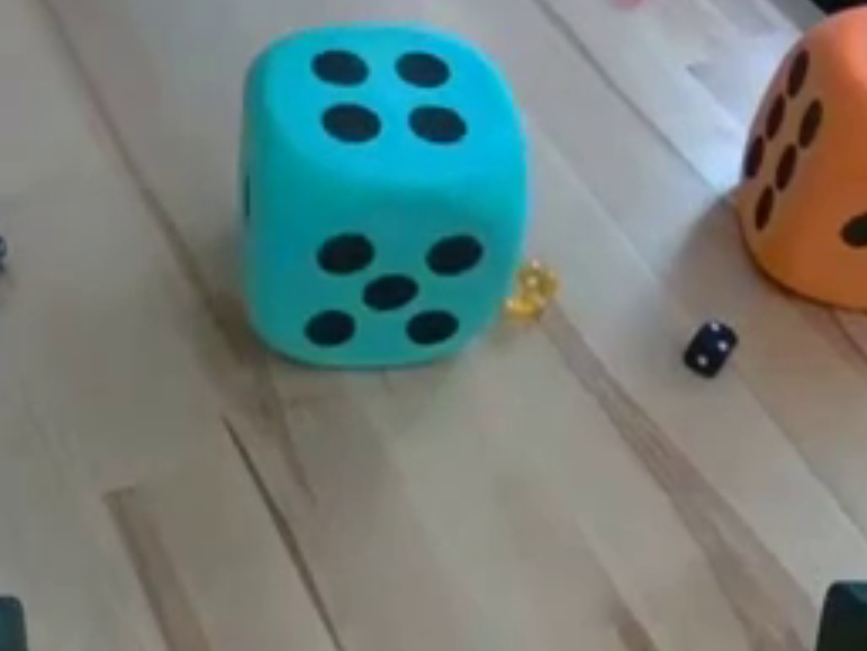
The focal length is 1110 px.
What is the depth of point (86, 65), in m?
0.439
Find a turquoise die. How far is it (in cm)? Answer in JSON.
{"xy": [386, 173], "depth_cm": 29.9}
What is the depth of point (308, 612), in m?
0.316
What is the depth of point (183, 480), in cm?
33.6
